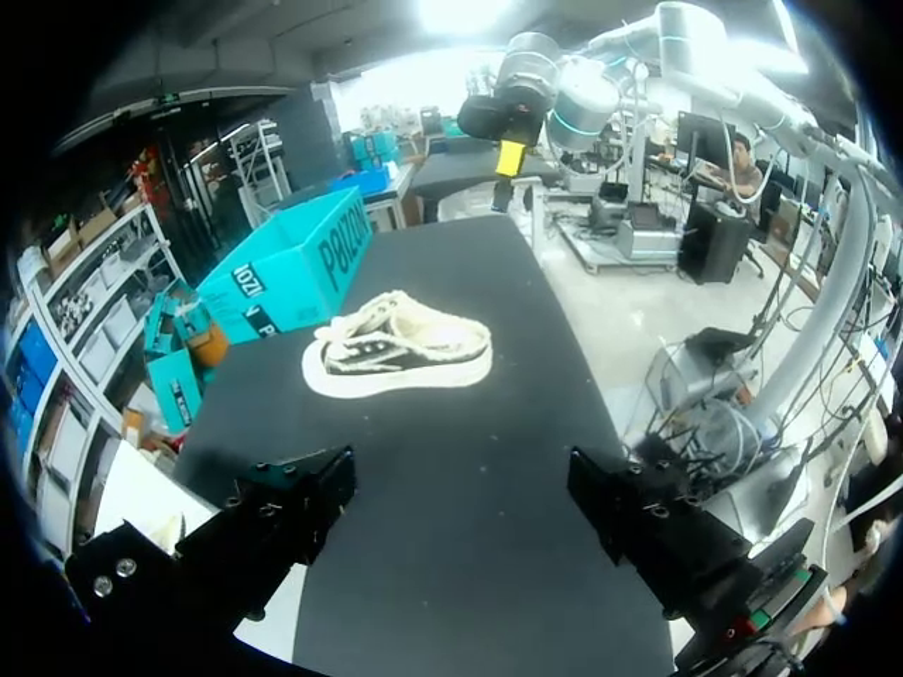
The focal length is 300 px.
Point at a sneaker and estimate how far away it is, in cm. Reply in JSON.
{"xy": [397, 344], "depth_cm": 30.9}
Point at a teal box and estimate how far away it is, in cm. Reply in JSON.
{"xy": [284, 281], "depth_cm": 43.6}
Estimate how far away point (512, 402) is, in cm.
34.1
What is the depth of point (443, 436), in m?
0.32
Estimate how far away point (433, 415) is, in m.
0.34
